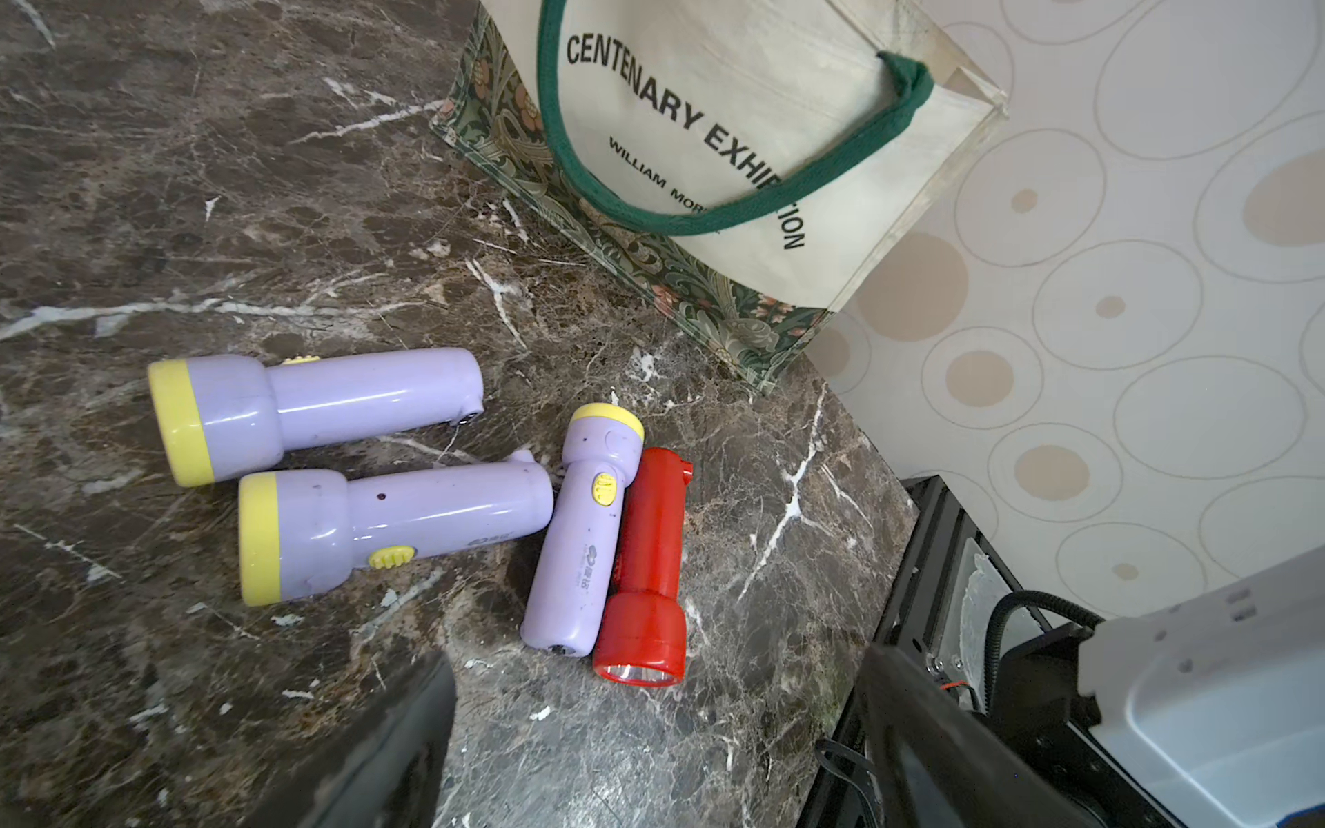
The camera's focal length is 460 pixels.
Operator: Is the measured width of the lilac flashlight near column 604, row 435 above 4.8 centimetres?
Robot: nope
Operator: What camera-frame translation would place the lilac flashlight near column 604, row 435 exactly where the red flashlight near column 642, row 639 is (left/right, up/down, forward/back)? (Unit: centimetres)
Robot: right by 2.2 centimetres, then down by 8.8 centimetres, then back by 3.7 centimetres
